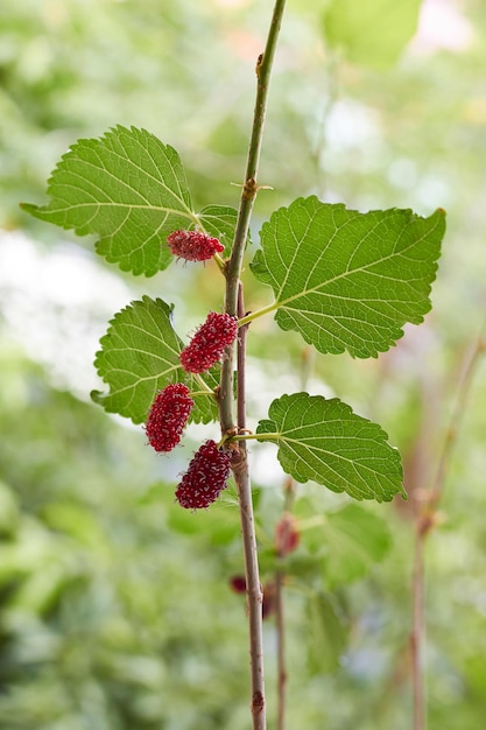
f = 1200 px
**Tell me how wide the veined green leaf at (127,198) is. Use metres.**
0.047 m

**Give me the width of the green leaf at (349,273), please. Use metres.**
0.047 m

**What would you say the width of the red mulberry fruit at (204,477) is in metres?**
0.013 m

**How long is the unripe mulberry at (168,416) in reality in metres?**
0.024 m

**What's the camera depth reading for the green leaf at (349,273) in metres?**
0.405 m

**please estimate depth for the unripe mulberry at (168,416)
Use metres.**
0.397 m

